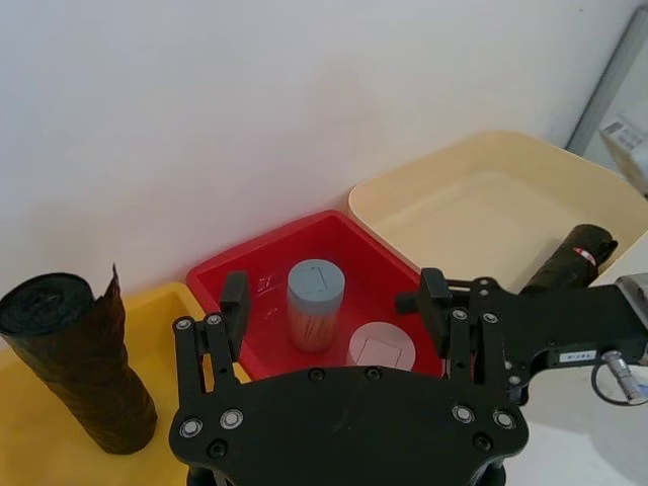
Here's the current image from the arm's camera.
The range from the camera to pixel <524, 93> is 23.4 inches.
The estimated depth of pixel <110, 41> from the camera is 9.5 inches.
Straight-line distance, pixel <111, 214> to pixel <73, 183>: 1.5 inches.
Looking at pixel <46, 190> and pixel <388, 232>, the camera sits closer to pixel <46, 190>.
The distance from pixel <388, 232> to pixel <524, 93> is 12.3 inches.
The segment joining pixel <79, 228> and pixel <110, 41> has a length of 5.3 inches.
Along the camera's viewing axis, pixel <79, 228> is 11.5 inches out.
